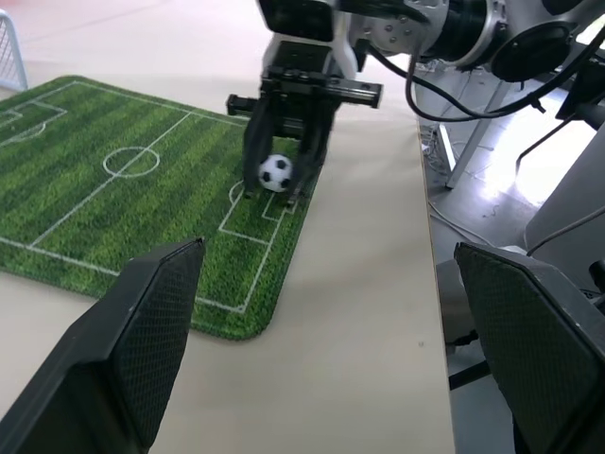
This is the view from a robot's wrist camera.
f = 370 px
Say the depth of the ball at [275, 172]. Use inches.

8.3 inches

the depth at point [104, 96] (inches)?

11.5 inches

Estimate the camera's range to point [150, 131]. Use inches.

10.3 inches

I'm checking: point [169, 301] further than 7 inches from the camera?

No

